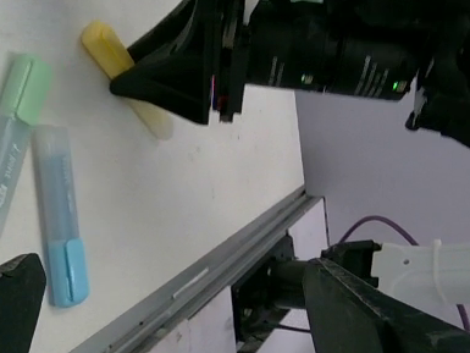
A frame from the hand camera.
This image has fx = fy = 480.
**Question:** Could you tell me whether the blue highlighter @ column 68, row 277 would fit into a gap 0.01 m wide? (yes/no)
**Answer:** no

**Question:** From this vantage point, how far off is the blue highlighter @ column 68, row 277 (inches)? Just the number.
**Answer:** 12.3

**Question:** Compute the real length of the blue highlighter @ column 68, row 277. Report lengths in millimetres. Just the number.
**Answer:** 118

